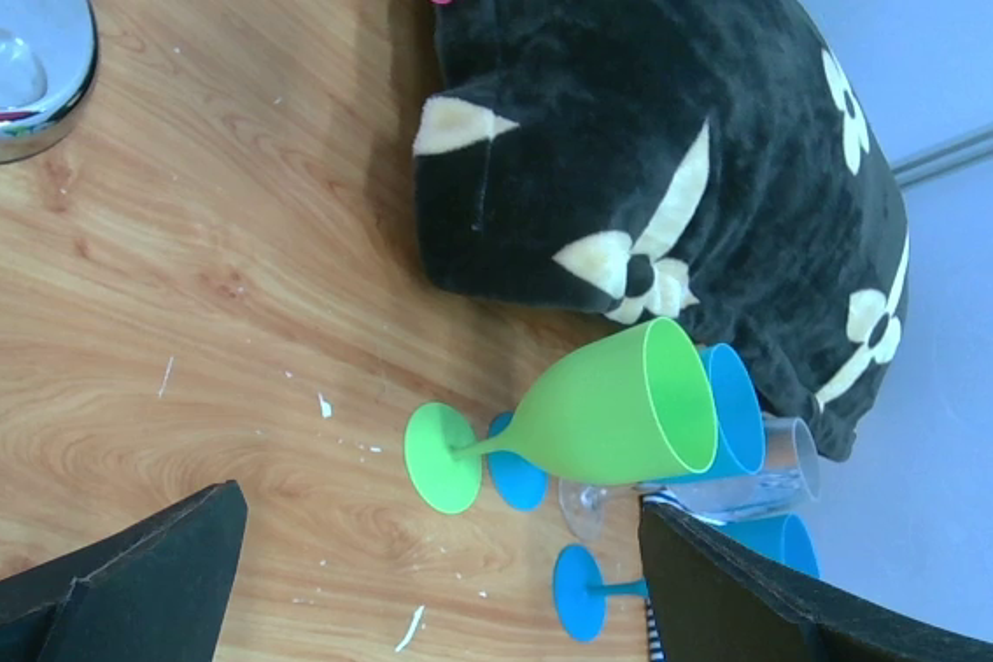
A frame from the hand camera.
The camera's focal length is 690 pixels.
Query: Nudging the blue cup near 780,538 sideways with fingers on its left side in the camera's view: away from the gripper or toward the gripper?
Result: away from the gripper
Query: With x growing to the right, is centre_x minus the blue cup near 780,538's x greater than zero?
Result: no
